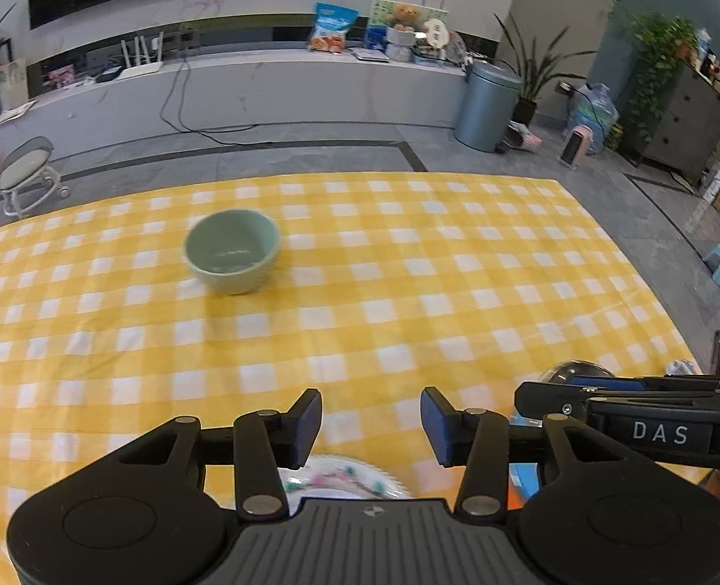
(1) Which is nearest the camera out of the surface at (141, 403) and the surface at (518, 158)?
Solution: The surface at (141, 403)
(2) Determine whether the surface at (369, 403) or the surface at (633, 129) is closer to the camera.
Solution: The surface at (369, 403)
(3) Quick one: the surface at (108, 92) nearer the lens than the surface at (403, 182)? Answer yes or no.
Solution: No
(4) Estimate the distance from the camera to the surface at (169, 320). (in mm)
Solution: 315 mm
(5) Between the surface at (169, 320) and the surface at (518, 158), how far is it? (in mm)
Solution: 1684 mm
